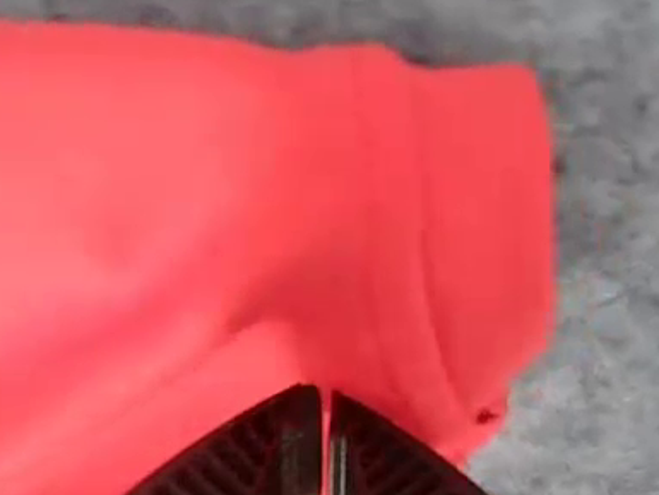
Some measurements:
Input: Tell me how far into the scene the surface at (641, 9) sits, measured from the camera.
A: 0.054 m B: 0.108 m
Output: B: 0.108 m
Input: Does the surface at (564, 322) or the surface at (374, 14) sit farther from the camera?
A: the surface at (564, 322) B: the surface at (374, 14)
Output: A: the surface at (564, 322)
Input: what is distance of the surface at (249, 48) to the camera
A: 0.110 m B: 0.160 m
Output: A: 0.110 m
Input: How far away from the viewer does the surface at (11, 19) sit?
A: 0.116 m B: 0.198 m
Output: A: 0.116 m
